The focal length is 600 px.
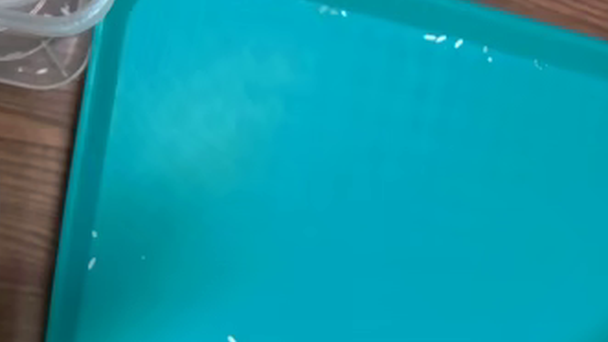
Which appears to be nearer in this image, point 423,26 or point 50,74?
point 50,74

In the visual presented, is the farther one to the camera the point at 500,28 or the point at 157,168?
the point at 500,28

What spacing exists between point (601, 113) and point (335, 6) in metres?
0.178

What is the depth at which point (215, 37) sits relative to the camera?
0.291 metres

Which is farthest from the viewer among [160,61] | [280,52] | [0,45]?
[280,52]

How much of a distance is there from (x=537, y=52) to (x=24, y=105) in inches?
10.69

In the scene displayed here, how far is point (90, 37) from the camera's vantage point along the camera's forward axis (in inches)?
10.37

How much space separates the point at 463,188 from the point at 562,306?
10.5 cm

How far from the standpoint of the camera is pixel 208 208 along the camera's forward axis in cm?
29.4

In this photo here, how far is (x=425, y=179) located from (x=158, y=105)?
149 mm

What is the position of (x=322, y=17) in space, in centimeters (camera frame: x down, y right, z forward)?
(-7.6, 0.8, 31.0)

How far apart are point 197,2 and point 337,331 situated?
0.604ft

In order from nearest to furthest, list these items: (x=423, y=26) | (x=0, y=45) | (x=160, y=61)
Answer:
(x=0, y=45)
(x=160, y=61)
(x=423, y=26)

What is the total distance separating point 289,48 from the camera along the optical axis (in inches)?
11.99

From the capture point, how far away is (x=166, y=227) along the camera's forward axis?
0.287 m

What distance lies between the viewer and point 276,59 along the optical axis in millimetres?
302

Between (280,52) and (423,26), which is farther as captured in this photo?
(423,26)

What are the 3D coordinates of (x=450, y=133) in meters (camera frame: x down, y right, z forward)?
(-0.020, 0.079, 0.340)

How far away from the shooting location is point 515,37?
0.342m

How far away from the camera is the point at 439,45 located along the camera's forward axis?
1.096 feet

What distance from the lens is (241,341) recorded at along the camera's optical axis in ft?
0.997

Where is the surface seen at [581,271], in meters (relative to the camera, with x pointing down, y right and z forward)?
(0.062, 0.168, 0.379)

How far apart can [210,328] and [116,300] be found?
0.050 metres
